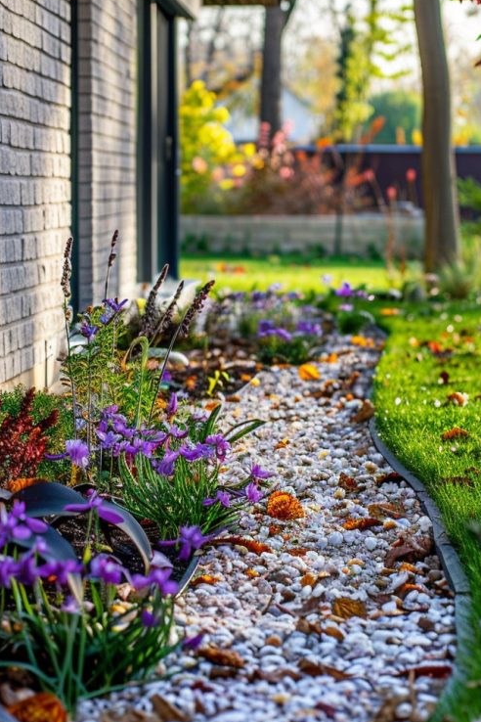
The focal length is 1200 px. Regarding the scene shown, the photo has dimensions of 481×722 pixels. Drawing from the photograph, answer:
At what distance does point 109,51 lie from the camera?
7400 millimetres

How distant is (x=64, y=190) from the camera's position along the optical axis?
599 centimetres

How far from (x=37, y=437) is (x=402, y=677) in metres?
1.34

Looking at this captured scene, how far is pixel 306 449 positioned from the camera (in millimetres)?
5021

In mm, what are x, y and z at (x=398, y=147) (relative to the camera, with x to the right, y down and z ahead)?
(2749, -3719, 20787)

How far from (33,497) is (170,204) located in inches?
335

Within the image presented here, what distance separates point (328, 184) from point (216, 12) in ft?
72.4

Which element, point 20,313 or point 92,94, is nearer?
point 20,313

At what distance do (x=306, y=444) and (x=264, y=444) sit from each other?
0.18m

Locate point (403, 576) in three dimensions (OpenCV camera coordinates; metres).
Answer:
(0.47, 0.62, 3.43)

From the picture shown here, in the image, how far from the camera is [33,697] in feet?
8.15

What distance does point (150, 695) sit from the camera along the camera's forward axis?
8.70 ft

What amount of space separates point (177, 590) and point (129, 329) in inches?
148

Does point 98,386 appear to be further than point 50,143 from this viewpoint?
No

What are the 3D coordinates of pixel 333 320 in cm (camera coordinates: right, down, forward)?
(72, -32, 929)

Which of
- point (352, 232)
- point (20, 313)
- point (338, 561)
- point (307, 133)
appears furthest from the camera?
point (307, 133)

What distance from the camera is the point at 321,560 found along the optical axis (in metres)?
3.63

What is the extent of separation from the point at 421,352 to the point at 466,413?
6.56 ft

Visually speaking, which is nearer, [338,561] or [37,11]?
[338,561]

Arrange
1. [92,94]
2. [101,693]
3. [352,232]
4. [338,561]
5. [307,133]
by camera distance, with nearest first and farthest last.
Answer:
[101,693] < [338,561] < [92,94] < [352,232] < [307,133]

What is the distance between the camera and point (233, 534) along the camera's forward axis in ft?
12.6

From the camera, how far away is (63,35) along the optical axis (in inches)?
232

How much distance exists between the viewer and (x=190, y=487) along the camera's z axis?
378 centimetres
